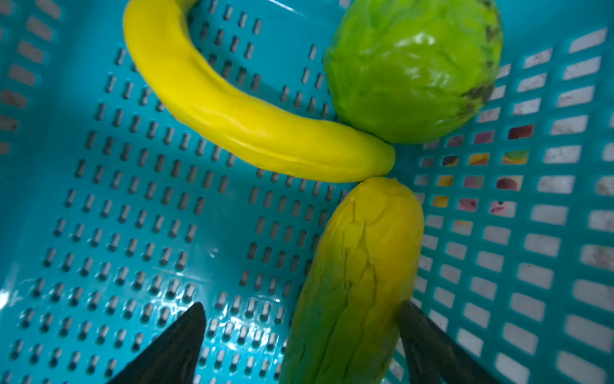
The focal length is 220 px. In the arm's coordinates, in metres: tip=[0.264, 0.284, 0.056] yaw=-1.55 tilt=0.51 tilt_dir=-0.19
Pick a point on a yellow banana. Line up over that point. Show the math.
Yellow banana: pixel (232, 109)
Where the gripper would land: (298, 307)
Gap right in the image ≈ -0.028 m
Gap up in the image ≈ 0.081 m
Image right, in the arm's axes = (cos(yaw), sin(yaw)) = (cos(-1.55), sin(-1.55)) = (0.021, -1.000)
Image up, in the arm's axes = (-sin(yaw), cos(yaw)) = (1.000, 0.021)
Move = gap right × image right + gap up × image up = -0.028 × (0.021, -1.000) + 0.081 × (1.000, 0.021) = (0.080, 0.030) m
Target = tip + move = (0.264, 0.284) + (0.080, 0.030) = (0.344, 0.314) m
Distance to move = √(0.080² + 0.030²) = 0.085 m
Lined up to begin with (within 0.02 m)? 0.085 ≥ 0.02, so no
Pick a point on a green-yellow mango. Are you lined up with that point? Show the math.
Green-yellow mango: pixel (359, 282)
Where the gripper would land: (298, 307)
Gap right in the image ≈ 0.023 m
Gap up in the image ≈ 0.015 m
Image right, in the arm's axes = (cos(yaw), sin(yaw)) = (cos(-1.55), sin(-1.55)) = (0.021, -1.000)
Image up, in the arm's axes = (-sin(yaw), cos(yaw)) = (1.000, 0.021)
Move = gap right × image right + gap up × image up = 0.023 × (0.021, -1.000) + 0.015 × (1.000, 0.021) = (0.015, -0.023) m
Target = tip + move = (0.264, 0.284) + (0.015, -0.023) = (0.279, 0.261) m
Distance to move = √(0.015² + (-0.023)²) = 0.027 m
Lined up (within 0.02 m)? 0.027 ≥ 0.02, so no
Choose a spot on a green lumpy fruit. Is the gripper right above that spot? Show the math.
Green lumpy fruit: pixel (412, 66)
Where the gripper would land: (298, 307)
Gap right in the image ≈ 0.036 m
Gap up in the image ≈ 0.090 m
Image right, in the arm's axes = (cos(yaw), sin(yaw)) = (cos(-1.55), sin(-1.55)) = (0.021, -1.000)
Image up, in the arm's axes = (-sin(yaw), cos(yaw)) = (1.000, 0.021)
Move = gap right × image right + gap up × image up = 0.036 × (0.021, -1.000) + 0.090 × (1.000, 0.021) = (0.091, -0.034) m
Target = tip + move = (0.264, 0.284) + (0.091, -0.034) = (0.355, 0.250) m
Distance to move = √(0.091² + (-0.034)²) = 0.097 m
Lined up (within 0.02 m)? 0.097 ≥ 0.02, so no
